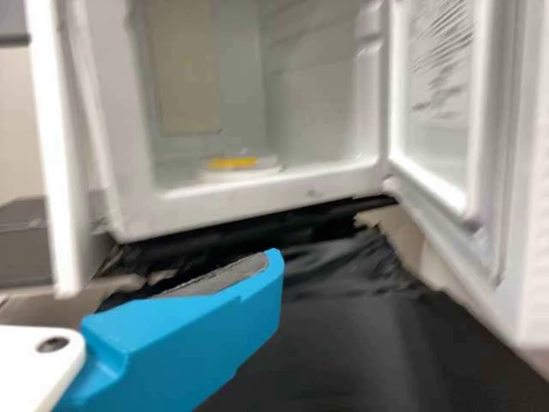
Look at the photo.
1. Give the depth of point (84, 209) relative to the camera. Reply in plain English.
Looks like 0.351 m.
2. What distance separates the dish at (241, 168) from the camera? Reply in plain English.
Maybe 0.383 m.
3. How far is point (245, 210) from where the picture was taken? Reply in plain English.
It's about 0.368 m away.
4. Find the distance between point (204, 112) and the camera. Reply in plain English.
Its depth is about 0.585 m.
